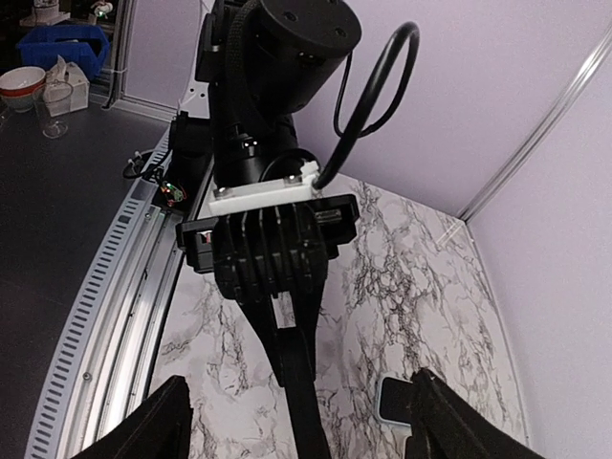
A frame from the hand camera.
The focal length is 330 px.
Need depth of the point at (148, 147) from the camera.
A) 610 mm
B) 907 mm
A) 610 mm
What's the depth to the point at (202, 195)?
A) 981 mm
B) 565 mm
B) 565 mm
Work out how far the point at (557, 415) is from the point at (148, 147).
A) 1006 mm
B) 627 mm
A) 1006 mm
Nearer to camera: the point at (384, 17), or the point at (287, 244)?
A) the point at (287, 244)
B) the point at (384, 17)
A) the point at (287, 244)
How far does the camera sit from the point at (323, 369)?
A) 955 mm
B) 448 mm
B) 448 mm
